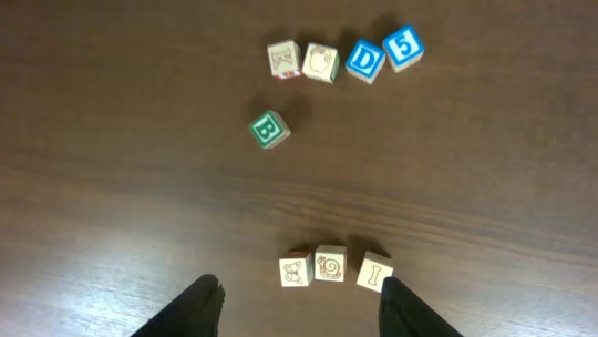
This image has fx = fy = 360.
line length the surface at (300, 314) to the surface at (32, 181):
0.408 metres
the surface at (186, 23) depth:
0.436 metres
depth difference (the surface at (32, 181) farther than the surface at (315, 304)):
0.079 metres
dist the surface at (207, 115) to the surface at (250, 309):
0.238 metres
